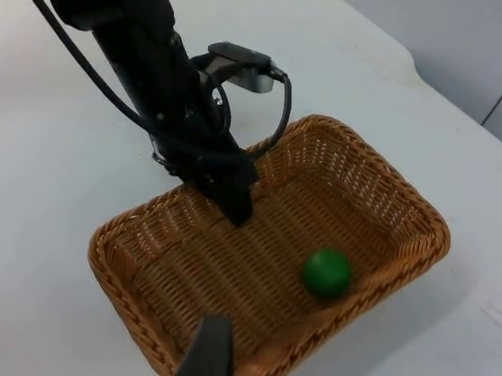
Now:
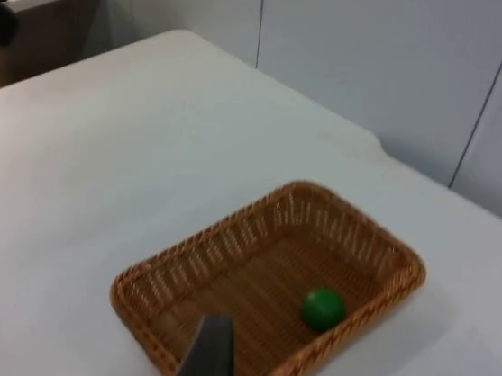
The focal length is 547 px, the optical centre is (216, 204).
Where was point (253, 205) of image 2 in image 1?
[260, 146]
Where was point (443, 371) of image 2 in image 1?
[453, 350]
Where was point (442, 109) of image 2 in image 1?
[494, 31]
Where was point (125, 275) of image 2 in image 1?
[107, 229]
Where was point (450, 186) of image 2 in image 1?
[483, 123]
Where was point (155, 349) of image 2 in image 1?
[136, 323]
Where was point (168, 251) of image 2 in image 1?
[159, 200]
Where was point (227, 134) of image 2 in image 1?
[236, 40]
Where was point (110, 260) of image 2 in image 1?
[92, 195]
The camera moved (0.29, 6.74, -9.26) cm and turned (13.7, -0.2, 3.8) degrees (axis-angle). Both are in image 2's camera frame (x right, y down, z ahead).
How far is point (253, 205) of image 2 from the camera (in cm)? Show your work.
In image 1: (260, 146)
Lens distortion: small
With the camera's turn undone = (260, 146) rotated by (-13.7, 0.2, -3.8) degrees = (262, 274)
Shift in y = 274 - 205 = 69 px
Pixels from centre = 274 - 204 = 70 px
Depth = (focal length · move down - pixels from centre · move ahead) / shift = (547 · 6.74 - 70 · (-9.26)) / 69 = (3686.78 - (-648.2)) / 69 = 4334.98 / 69 = 62.8 cm
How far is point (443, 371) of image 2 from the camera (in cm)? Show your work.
In image 1: (453, 350)
Lens distortion: small
With the camera's turn undone = (453, 350) rotated by (-13.7, 0.2, -3.8) degrees = (493, 484)
Shift in y = 484 - 371 = 113 px
Pixels from centre = 484 - 204 = 280 px
Depth = (focal length · move down - pixels from centre · move ahead) / shift = (547 · 6.74 - 280 · (-9.26)) / 113 = (3686.78 - (-2592.8)) / 113 = 6279.58 / 113 = 55.6 cm
